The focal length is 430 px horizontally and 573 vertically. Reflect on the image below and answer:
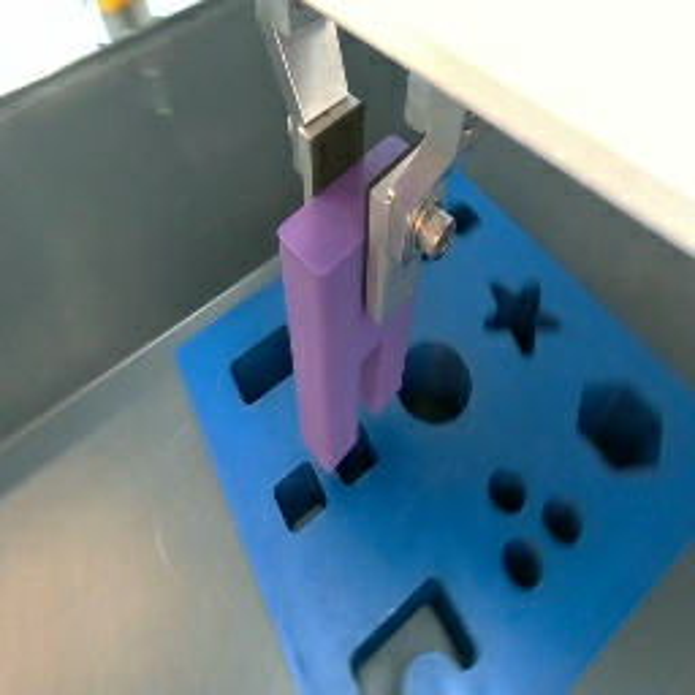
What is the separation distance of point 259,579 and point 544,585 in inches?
5.20

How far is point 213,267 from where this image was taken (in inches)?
13.55

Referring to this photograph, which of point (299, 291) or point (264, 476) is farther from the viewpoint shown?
point (264, 476)

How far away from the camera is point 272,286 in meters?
0.287

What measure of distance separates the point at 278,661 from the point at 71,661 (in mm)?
120

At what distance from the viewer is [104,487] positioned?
28.7cm

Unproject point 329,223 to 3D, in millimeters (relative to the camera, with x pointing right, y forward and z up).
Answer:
(-3, 131, 29)

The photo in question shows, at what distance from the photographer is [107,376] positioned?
0.329 m

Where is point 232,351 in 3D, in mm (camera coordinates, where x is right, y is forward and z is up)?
(-67, 266, -2)

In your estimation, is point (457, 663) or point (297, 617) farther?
point (457, 663)

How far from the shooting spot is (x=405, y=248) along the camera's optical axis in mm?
117

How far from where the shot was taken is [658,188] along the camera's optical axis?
0.060 meters

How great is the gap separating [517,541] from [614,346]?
10.9 centimetres

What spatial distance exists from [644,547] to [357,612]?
135mm

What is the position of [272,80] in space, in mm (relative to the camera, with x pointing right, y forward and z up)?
(-49, 312, 148)

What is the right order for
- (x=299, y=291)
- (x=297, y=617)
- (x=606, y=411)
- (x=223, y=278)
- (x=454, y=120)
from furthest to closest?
(x=223, y=278) → (x=606, y=411) → (x=297, y=617) → (x=299, y=291) → (x=454, y=120)

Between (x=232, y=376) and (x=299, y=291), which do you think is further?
(x=232, y=376)

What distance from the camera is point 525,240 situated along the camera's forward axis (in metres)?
0.284

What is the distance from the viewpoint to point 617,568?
19.0 cm

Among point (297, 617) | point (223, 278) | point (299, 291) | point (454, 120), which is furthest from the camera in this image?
point (223, 278)

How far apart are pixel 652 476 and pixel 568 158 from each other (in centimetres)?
19.7

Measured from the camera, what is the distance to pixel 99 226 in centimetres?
29.2

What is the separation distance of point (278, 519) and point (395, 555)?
60 millimetres
